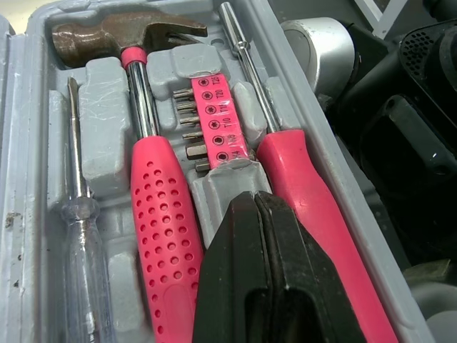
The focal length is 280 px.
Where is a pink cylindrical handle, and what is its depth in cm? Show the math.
Position in the image: (166, 224)
Edge pixels: (138, 245), (198, 235)
Size in the image = sqrt((198 - 138)^2 + (245 - 235)^2) = 61 px
Real size: about 2.1 cm
Depth = focal length * real size / size in the image = 280 * 2.1 / 61 = 9.6 cm
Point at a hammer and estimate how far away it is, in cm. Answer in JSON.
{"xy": [127, 36], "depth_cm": 12.8}
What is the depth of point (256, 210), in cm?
7.9
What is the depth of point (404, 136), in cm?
17.6
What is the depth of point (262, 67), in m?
0.133
